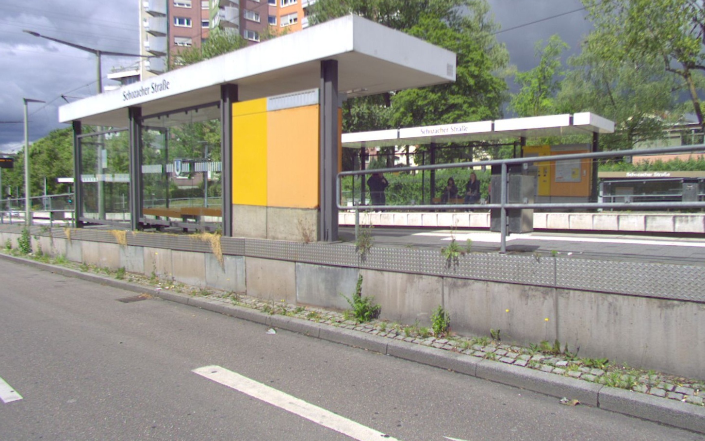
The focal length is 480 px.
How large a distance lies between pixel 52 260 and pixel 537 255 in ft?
45.2

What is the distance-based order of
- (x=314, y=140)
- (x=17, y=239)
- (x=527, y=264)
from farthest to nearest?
1. (x=17, y=239)
2. (x=314, y=140)
3. (x=527, y=264)

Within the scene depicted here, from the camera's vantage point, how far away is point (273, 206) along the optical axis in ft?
22.9

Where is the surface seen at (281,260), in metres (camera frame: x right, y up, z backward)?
(-0.99, -0.54, -6.87)

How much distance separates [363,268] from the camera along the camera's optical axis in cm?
581

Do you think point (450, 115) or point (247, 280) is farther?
point (450, 115)

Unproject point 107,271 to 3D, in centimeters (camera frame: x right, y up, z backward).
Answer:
(-539, -108, -1093)

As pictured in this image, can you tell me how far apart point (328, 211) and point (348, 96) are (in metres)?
1.64

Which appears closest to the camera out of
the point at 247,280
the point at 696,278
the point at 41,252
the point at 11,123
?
the point at 696,278

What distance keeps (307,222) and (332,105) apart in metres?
1.54

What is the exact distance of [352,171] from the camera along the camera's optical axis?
19.6 feet

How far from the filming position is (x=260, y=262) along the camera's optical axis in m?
7.25

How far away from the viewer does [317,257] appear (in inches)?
249

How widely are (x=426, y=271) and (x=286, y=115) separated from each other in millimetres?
3027

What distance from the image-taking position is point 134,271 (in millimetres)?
10287

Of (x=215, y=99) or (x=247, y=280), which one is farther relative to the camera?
(x=215, y=99)

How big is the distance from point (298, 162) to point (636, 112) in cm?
3271

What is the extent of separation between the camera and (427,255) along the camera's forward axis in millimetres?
5144

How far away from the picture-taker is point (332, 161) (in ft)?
20.3

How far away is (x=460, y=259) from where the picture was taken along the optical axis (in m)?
4.86

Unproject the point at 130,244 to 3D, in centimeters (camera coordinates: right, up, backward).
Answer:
(-456, -47, -1019)

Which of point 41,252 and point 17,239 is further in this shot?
point 17,239

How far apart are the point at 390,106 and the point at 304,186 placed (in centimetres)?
3204
